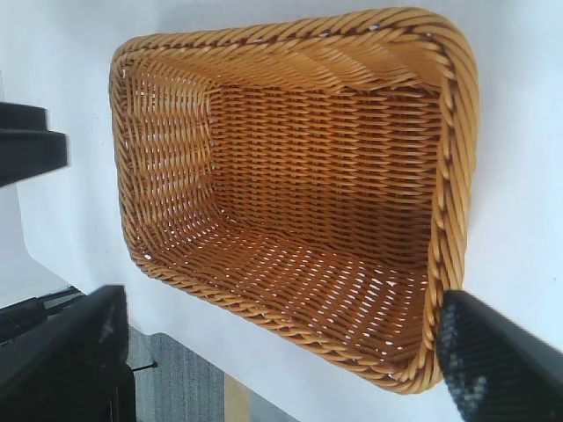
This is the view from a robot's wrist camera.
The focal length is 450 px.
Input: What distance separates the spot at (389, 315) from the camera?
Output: 27.5 cm
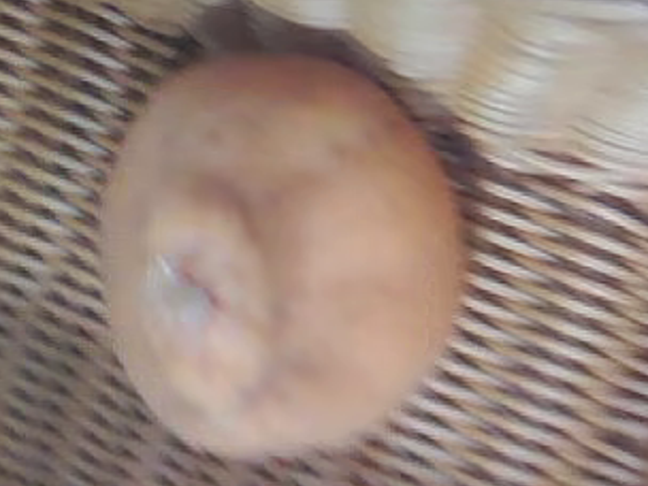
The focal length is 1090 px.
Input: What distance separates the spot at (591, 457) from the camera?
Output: 24.7 cm
